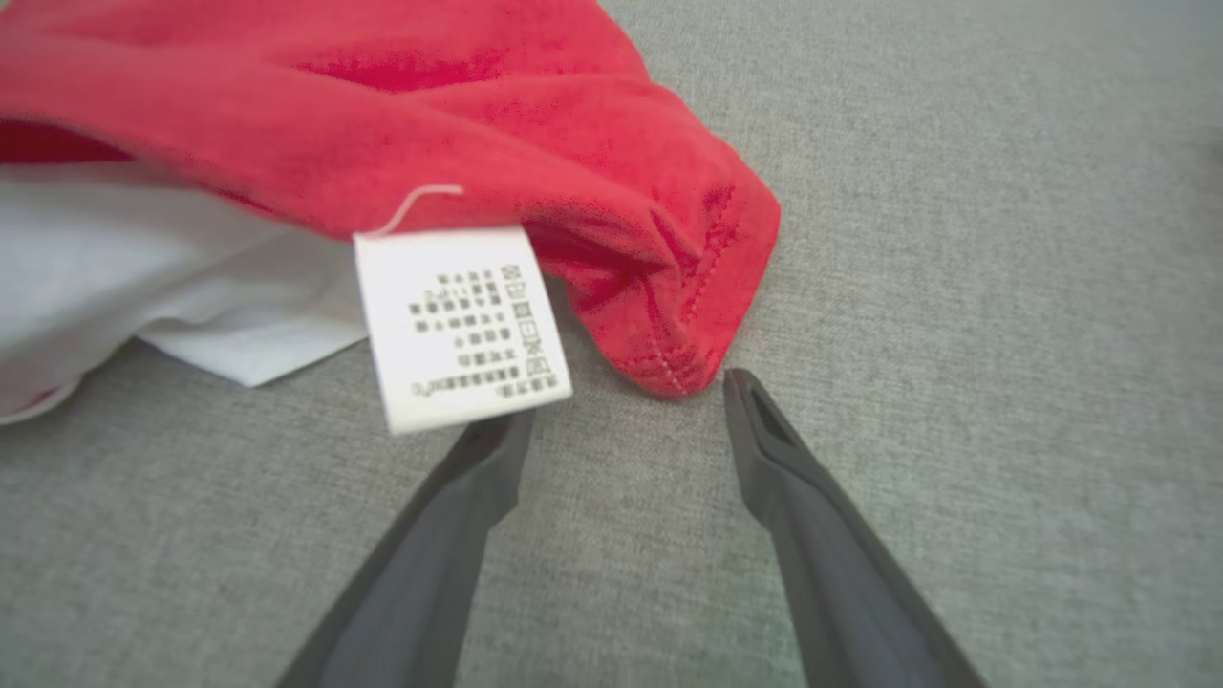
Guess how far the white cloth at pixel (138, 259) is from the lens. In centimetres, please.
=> 8.8
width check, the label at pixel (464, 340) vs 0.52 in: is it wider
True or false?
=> True
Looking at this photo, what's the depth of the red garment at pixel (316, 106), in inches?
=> 2.7
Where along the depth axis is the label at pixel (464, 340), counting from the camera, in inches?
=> 2.7
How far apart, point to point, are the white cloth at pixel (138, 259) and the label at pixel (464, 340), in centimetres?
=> 7.6
